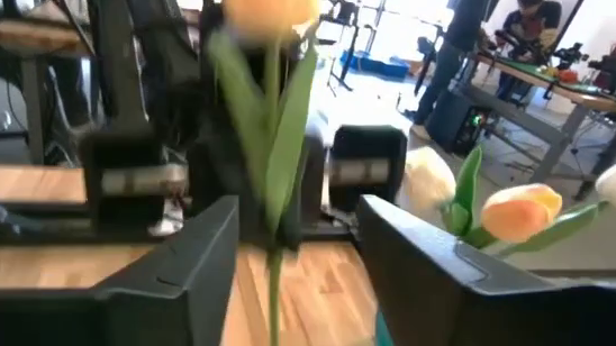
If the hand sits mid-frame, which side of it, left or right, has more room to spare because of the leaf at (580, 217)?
Left
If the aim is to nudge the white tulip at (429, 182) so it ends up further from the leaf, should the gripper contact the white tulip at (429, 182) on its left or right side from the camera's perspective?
Right
